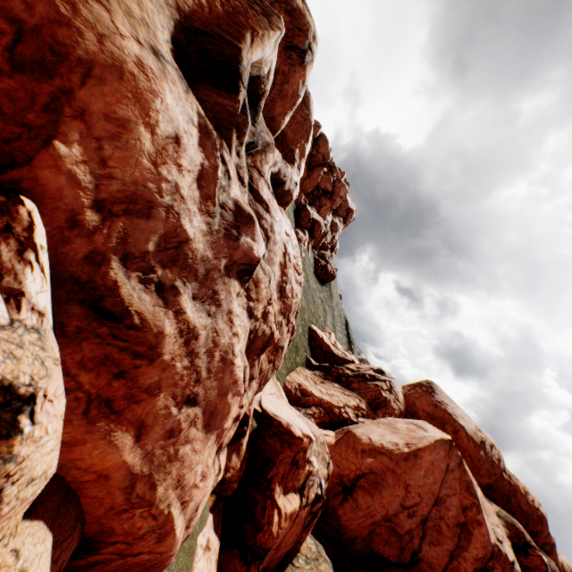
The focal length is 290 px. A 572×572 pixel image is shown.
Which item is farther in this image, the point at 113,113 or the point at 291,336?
the point at 291,336

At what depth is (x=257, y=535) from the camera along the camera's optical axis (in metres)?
11.5

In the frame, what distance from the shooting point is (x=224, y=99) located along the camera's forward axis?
12.0 feet

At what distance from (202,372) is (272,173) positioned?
4.40m

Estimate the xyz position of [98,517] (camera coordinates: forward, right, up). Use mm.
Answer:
(3650, -2390, -2960)

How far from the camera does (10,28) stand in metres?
1.81

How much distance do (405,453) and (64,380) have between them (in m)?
24.9

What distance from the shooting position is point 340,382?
38.4 metres

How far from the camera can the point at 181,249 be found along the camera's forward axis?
336cm

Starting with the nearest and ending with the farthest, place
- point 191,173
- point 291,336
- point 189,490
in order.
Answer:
point 191,173
point 189,490
point 291,336

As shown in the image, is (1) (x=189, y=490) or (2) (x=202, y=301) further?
(1) (x=189, y=490)

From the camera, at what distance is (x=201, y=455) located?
14.9 feet

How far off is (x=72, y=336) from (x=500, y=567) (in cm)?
3725

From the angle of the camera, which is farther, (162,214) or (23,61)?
(162,214)

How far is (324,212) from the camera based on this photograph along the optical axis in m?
72.1

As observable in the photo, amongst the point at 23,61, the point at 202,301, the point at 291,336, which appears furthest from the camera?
the point at 291,336

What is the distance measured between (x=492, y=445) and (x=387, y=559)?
22122 millimetres

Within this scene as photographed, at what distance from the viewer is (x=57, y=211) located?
235 centimetres

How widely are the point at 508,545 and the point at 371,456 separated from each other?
18.7 meters

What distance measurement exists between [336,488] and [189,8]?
25.2 metres

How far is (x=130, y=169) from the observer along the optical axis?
2.60 m

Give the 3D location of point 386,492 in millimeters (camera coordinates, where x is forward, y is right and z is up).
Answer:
(20812, 7317, -14992)

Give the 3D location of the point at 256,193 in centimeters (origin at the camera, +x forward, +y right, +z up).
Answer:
(541, -57, 175)
